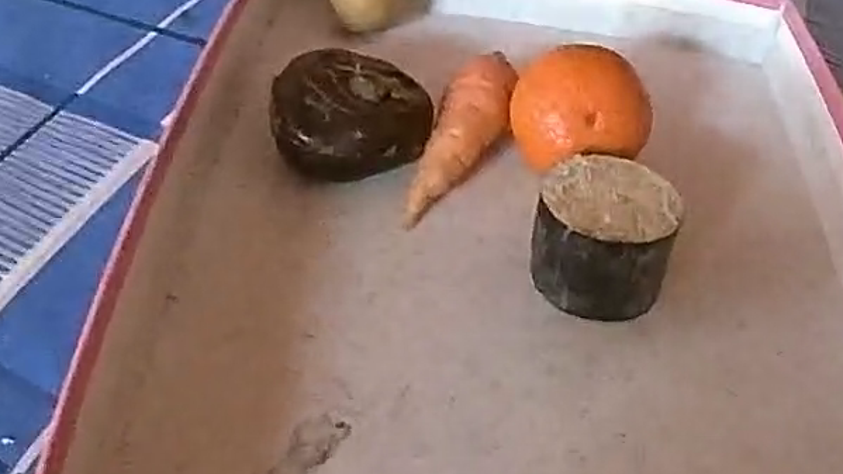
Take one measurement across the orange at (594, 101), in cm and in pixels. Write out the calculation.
Real span: about 3.7 cm
Opposite edges: (509, 116), (647, 92)
Apparent span = sqrt((647 - 509)^2 + (116 - 92)^2) = 140 px
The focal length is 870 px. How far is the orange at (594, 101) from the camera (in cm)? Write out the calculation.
Distance = focal length * real span / apparent span = 870 * 3.7 / 140 = 23.0 cm
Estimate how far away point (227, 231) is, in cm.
21.2
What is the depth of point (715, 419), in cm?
20.0
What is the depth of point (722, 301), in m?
0.226
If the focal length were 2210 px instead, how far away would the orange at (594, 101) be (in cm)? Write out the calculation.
Distance = focal length * real span / apparent span = 2210 * 3.7 / 140 = 58.4 cm
